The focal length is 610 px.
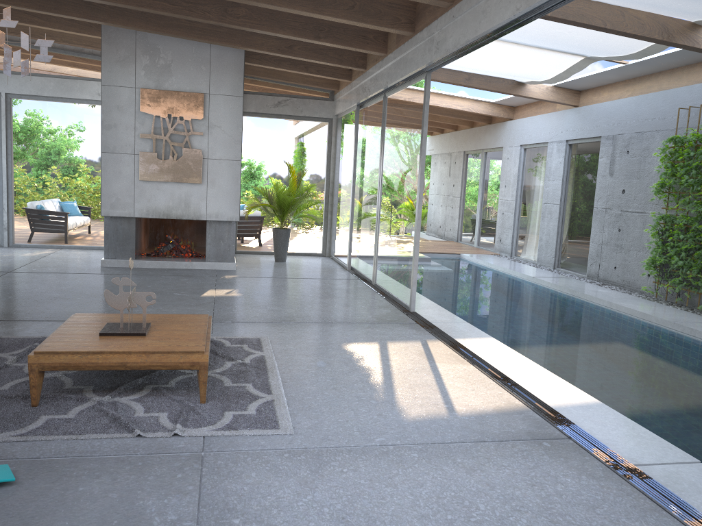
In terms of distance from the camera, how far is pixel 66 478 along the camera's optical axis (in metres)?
2.86

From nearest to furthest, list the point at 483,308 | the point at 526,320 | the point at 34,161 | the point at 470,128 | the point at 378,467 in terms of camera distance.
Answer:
the point at 378,467, the point at 526,320, the point at 483,308, the point at 34,161, the point at 470,128

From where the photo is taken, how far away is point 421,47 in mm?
6547

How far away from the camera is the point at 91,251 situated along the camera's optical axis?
35.9 ft

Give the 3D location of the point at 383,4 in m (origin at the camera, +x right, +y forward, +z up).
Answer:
(0.35, 6.61, 2.81)

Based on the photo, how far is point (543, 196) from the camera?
1227cm

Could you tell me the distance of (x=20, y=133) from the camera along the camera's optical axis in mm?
10670

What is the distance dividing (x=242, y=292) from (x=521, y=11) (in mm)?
4829

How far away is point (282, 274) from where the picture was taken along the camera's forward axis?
9376 mm

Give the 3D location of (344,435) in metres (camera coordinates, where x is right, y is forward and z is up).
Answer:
(-0.04, 3.53, -1.00)

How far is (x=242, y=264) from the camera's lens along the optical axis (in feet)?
33.6

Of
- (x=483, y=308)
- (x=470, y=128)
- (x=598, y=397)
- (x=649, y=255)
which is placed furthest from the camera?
(x=470, y=128)

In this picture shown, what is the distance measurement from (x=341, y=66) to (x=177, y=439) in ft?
22.7

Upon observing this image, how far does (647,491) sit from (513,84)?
917cm

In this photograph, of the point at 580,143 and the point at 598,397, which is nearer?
the point at 598,397

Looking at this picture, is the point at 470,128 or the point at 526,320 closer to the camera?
the point at 526,320

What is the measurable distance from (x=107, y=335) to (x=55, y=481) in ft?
4.49

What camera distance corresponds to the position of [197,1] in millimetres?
7309

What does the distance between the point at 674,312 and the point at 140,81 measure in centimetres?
812

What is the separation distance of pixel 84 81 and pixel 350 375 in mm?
8680

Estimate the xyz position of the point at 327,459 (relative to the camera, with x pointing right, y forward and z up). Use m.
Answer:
(-0.12, 3.20, -1.04)

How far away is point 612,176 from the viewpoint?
10097 mm

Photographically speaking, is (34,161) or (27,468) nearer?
(27,468)
